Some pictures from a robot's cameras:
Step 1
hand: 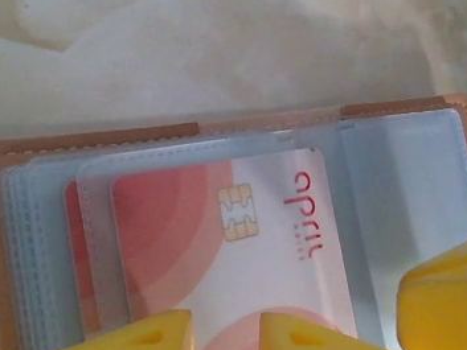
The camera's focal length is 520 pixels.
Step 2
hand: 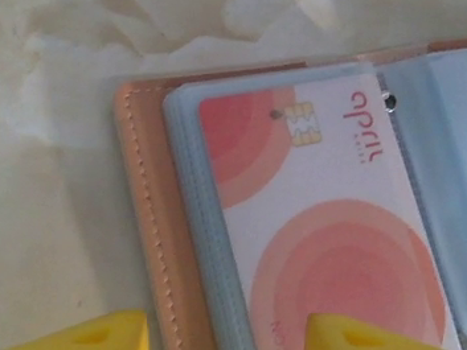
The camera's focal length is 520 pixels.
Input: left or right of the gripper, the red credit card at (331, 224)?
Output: right
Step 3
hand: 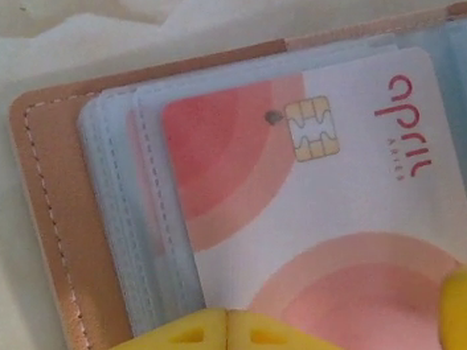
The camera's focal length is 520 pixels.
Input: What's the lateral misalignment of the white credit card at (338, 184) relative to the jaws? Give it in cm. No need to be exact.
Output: right: 2
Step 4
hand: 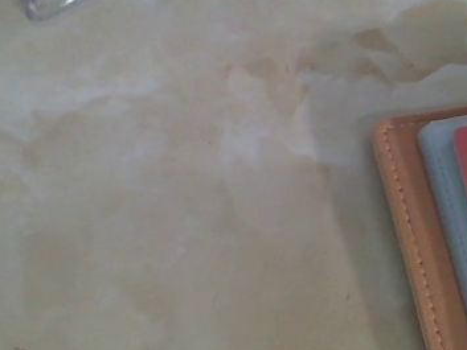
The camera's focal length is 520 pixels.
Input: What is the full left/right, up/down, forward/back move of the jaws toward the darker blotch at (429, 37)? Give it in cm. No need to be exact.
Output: right: 6, up: 3, forward: 10
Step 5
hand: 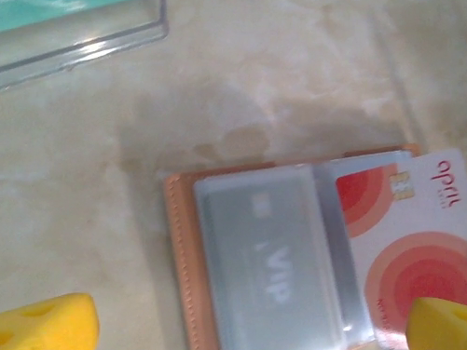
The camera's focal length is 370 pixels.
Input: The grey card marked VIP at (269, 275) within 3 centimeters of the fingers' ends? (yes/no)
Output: No
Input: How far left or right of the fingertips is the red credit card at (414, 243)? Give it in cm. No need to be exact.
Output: right: 7
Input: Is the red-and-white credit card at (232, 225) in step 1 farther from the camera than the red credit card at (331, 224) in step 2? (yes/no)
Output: No
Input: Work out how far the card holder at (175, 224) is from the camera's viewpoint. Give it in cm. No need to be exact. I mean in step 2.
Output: 13
